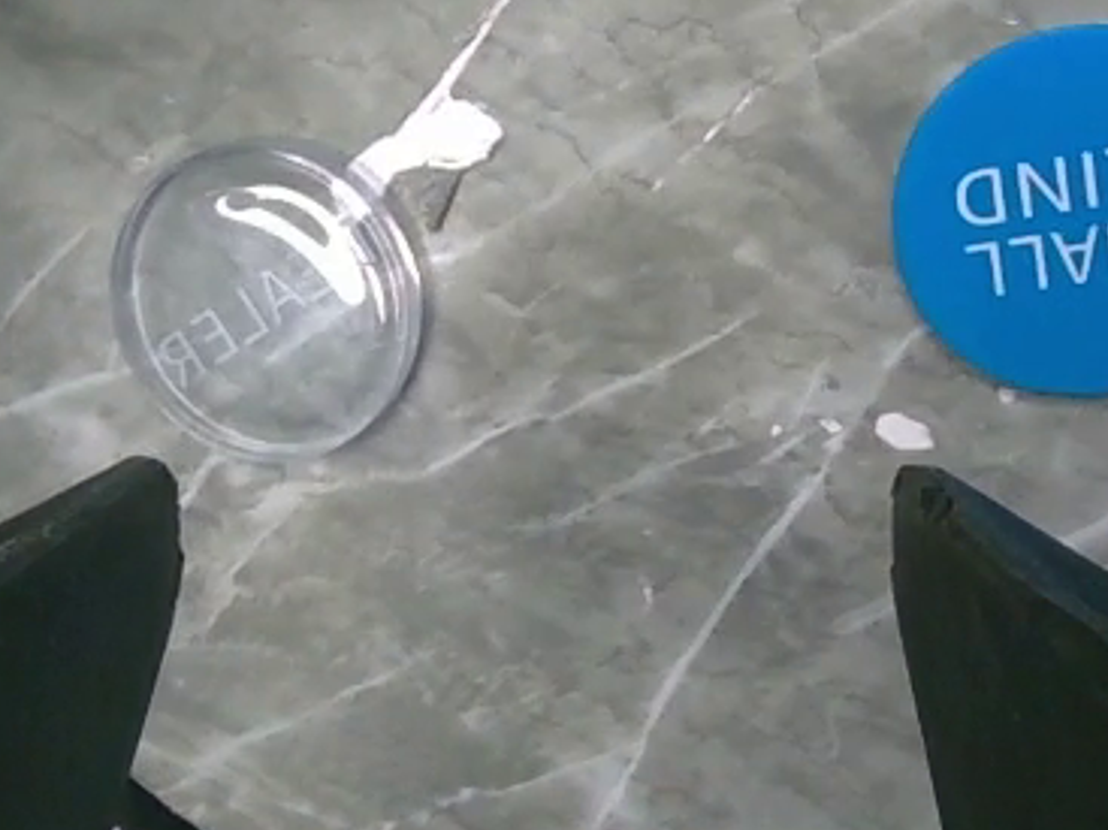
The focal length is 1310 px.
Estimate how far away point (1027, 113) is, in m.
0.174
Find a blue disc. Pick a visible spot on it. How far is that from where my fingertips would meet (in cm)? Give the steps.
Where the fingertips would meet: pixel (528, 490), depth ≈ 14.9 cm
Blue disc: pixel (1094, 173), depth ≈ 17.4 cm
Ahead = object depth - fingertip depth = 17.4 - 14.9 = 2.5 cm
Right of the fingertips ≈ 7.4 cm
Down from the fingertips ≈ -3.9 cm
Total distance = √(ahead² + right² + down²) = √(2.5² + 7.4² + (-3.9)²) = 8.7 cm
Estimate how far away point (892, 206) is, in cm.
18.5
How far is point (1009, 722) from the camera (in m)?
0.107
